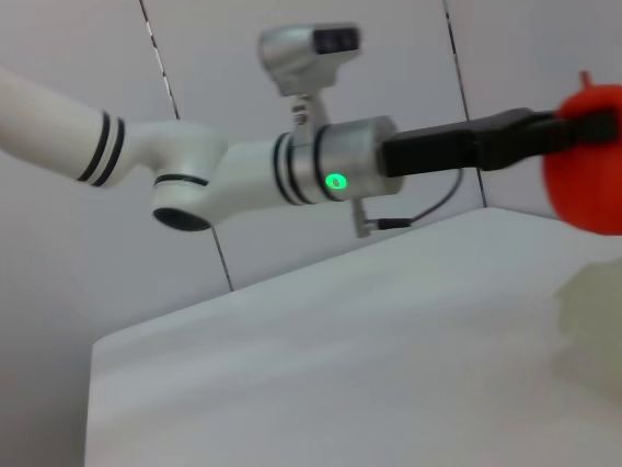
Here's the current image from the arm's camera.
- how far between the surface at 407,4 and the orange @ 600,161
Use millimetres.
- I get 588 millimetres.
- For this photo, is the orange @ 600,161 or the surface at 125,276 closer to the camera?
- Should be the orange @ 600,161.
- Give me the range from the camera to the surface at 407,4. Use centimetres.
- About 94.1 centimetres.
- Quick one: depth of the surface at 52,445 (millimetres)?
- It's roughly 893 millimetres from the lens.
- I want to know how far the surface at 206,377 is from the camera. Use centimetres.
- 66.0 centimetres from the camera.
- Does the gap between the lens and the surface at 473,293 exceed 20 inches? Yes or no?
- yes
